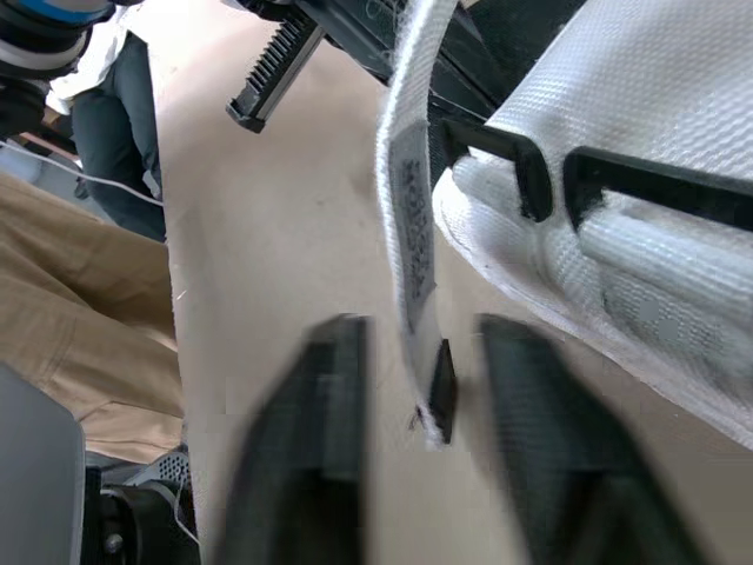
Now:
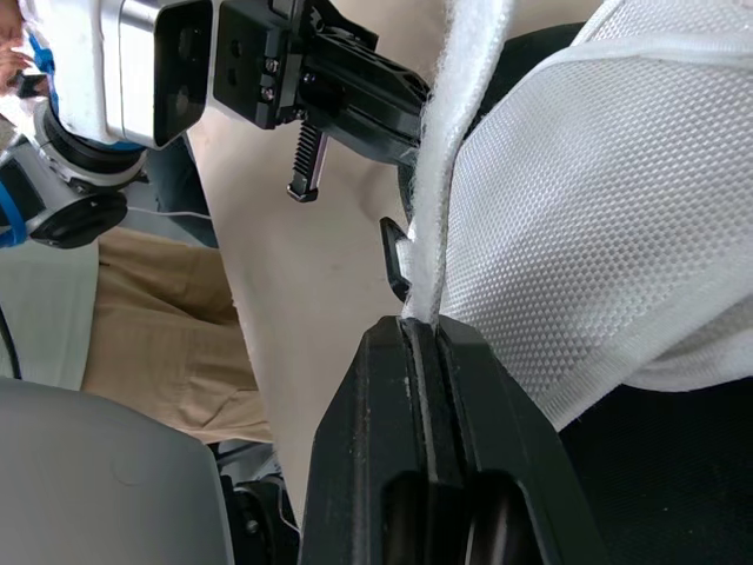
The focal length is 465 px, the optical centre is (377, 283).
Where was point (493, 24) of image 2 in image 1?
moved
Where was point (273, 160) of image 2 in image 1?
hidden
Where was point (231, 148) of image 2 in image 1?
[206, 83]
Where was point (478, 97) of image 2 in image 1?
moved
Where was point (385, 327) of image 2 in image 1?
on the gripper
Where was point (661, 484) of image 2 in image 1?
out of view
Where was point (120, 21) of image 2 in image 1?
out of view
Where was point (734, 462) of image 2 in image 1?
out of view
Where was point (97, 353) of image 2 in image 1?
out of view
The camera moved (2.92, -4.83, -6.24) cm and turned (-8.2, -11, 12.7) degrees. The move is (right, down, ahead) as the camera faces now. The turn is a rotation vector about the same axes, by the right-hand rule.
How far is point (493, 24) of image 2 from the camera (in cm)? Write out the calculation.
In image 1: it moved, so can't triangulate
Depth by eye ≈ 6.7 cm
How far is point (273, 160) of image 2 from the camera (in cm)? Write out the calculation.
In image 1: hidden, so can't triangulate
Depth by eye ≈ 31.5 cm
